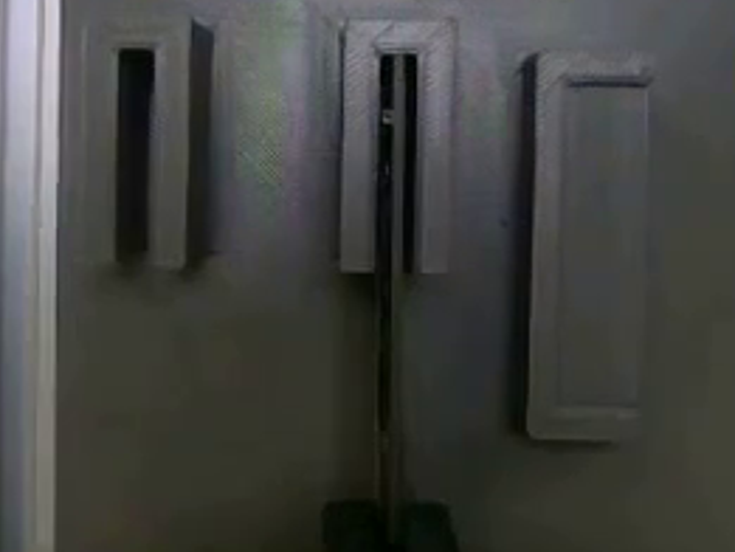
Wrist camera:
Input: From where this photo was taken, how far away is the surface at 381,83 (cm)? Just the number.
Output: 15.3
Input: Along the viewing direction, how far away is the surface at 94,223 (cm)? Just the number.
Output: 15.0
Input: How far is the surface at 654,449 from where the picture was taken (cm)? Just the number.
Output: 17.8
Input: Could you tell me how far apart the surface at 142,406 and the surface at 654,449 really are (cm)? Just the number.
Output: 8.1
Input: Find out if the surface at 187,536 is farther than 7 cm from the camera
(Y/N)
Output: Y
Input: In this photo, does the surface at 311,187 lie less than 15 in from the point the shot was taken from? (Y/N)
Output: Y
